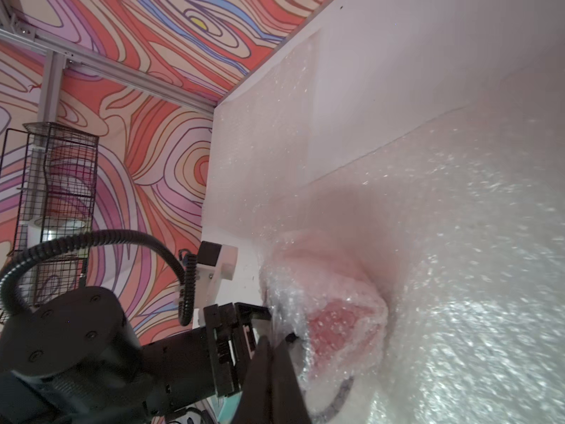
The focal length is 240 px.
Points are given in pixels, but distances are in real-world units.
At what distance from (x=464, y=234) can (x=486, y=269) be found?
28 mm

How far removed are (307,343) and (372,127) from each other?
22.7 cm

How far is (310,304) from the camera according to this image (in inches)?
7.74

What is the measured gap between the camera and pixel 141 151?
2.145ft

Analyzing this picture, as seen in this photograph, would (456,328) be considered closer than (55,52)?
Yes

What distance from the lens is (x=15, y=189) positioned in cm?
50.4

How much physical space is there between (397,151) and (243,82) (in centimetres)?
48.6

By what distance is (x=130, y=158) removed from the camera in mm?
639

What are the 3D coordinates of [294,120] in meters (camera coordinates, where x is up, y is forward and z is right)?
(0.145, 0.406, 0.019)

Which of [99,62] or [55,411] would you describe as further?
[99,62]

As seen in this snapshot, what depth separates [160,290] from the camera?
0.69 metres

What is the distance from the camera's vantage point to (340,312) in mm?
200

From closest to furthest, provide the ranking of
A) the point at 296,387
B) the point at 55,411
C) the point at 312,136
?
the point at 296,387 < the point at 55,411 < the point at 312,136

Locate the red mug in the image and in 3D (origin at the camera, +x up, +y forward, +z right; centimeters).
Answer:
[339, 327], at (-8.9, 19.8, 4.7)

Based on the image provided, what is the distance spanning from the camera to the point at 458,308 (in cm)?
19.4

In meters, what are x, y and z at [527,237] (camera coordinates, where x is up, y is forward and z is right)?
(-0.017, 0.169, 0.170)

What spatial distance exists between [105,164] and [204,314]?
58.6 centimetres

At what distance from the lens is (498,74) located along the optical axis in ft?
0.64
